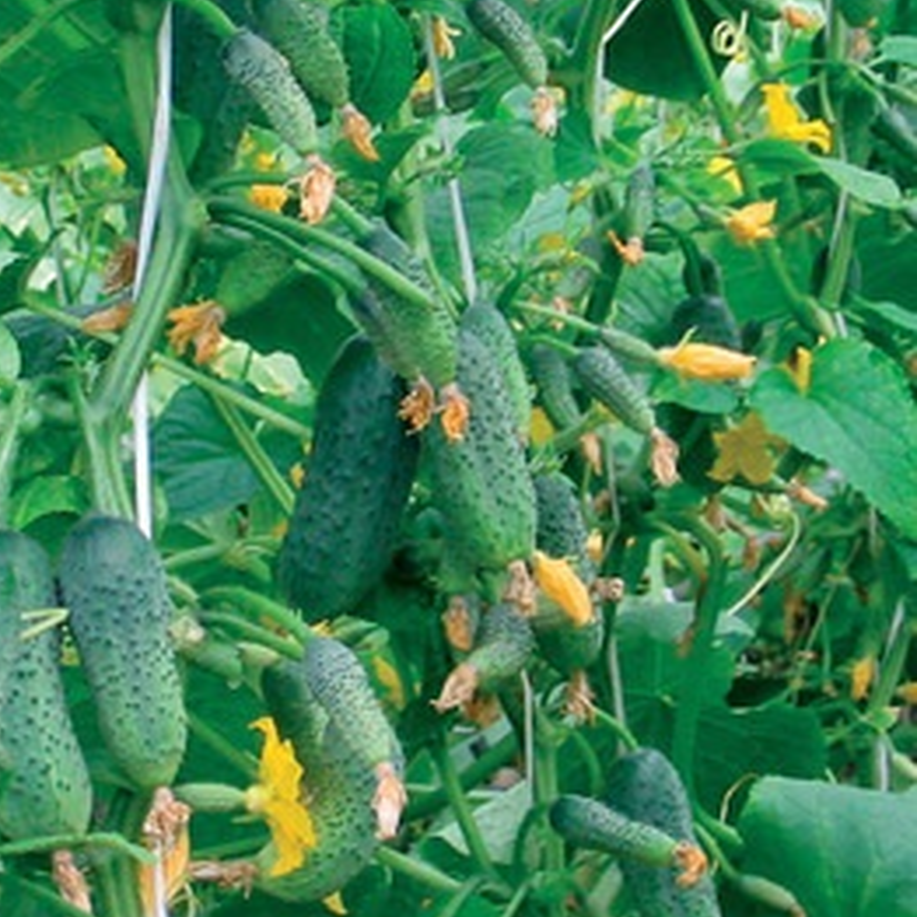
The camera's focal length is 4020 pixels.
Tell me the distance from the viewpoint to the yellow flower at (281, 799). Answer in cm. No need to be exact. 141 cm
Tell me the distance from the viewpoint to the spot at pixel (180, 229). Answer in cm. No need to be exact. 146 cm
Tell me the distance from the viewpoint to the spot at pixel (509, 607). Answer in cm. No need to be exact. 151 cm
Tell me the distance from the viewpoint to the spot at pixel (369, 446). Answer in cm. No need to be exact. 148 cm
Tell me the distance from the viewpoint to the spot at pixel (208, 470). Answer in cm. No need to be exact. 184 cm
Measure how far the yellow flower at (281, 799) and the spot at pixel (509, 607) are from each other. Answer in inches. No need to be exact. 6 in
